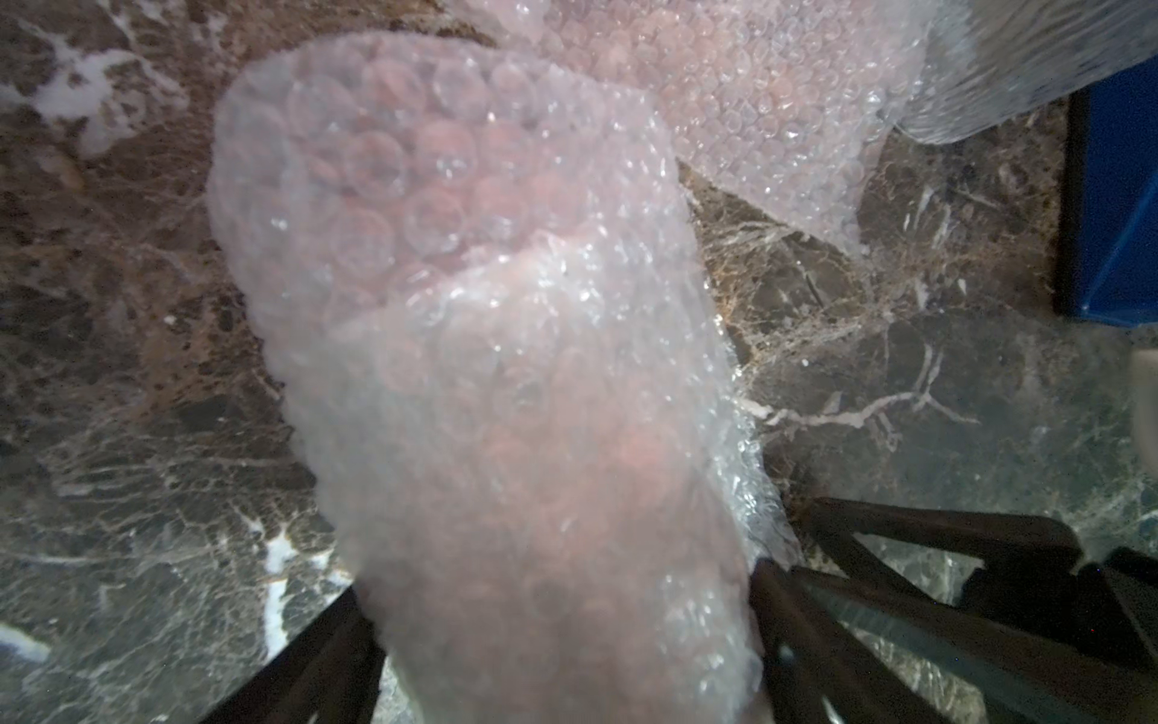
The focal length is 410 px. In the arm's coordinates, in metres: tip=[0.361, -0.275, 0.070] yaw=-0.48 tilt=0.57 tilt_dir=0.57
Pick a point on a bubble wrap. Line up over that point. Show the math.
Bubble wrap: pixel (781, 81)
Going straight down, the gripper lands at: (524, 505)
Gap right in the image: about 0.107 m
Gap up in the image: about 0.157 m
Image right, in the arm's axes = (cos(yaw), sin(yaw)) = (cos(-0.48), sin(-0.48)) = (0.887, -0.462)
Image up, in the arm's axes = (-sin(yaw), cos(yaw)) = (0.462, 0.887)
Move = gap right * image right + gap up * image up = 0.107 * (0.887, -0.462) + 0.157 * (0.462, 0.887) = (0.167, 0.090) m
Target = tip + move = (0.361, -0.275) + (0.167, 0.090) = (0.528, -0.185) m
Length of the move = sqrt(0.167^2 + 0.090^2) = 0.190 m
Already lined up (within 0.02 m)? 0.190 >= 0.02, so no
